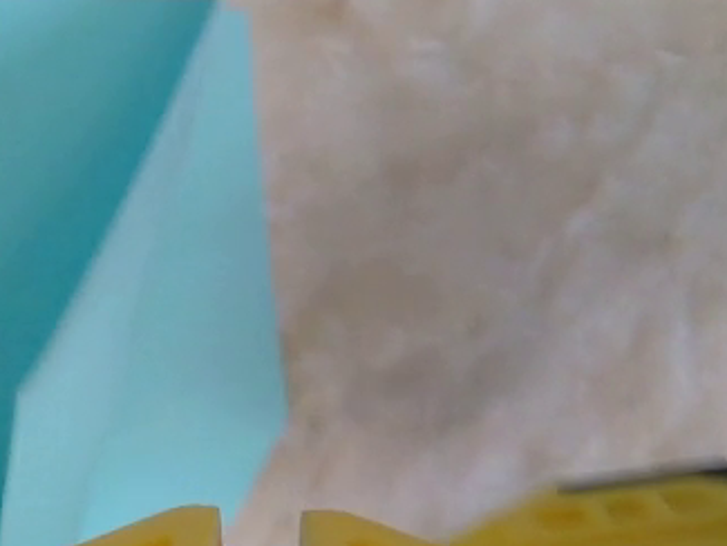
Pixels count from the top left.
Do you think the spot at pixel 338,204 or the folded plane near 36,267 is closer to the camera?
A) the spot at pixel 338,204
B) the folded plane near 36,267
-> B
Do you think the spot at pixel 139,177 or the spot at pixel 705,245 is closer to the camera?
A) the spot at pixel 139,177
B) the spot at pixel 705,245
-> A
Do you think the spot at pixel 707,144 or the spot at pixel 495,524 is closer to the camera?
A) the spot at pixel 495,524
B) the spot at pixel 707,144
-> A
